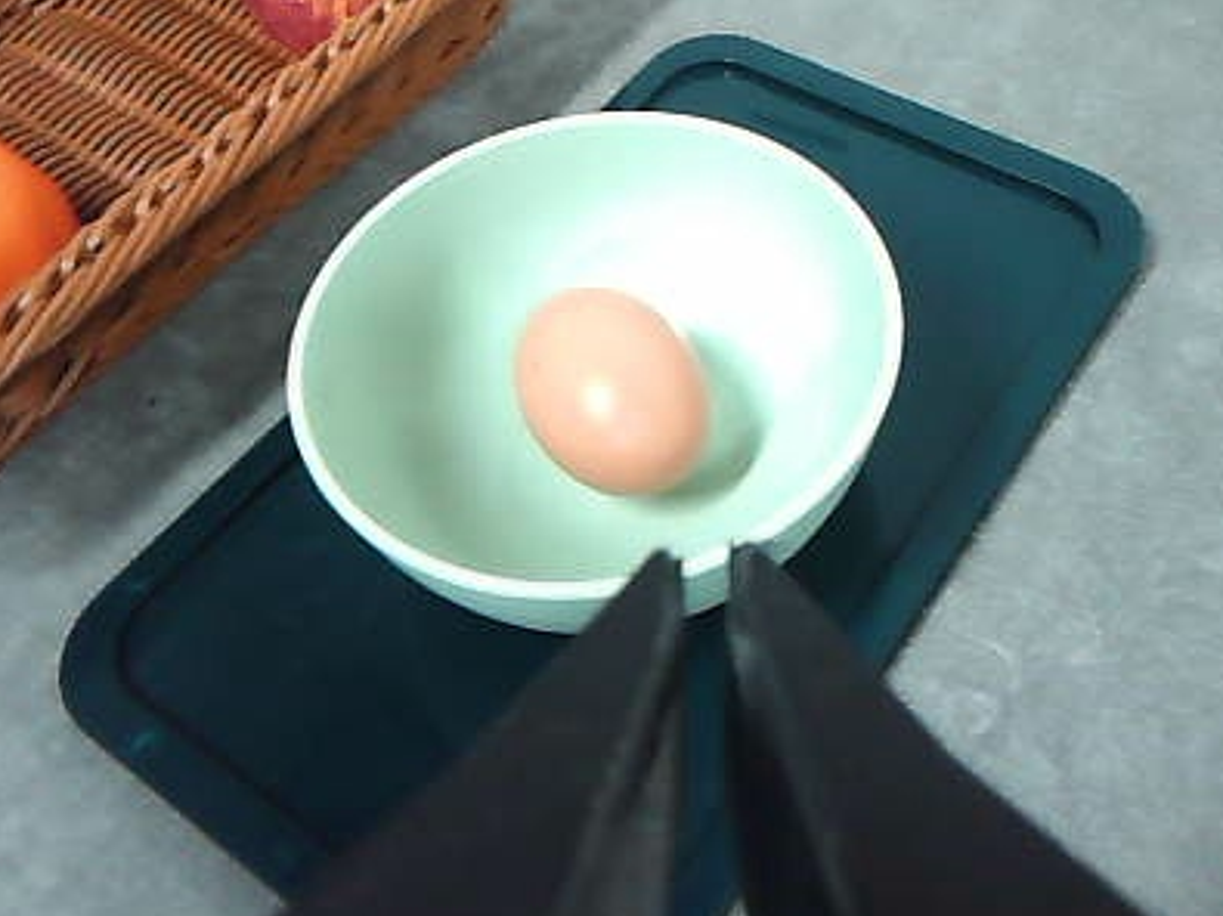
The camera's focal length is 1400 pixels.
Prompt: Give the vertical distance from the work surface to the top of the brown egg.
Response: 1.7 inches

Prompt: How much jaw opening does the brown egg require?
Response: 2.2 inches

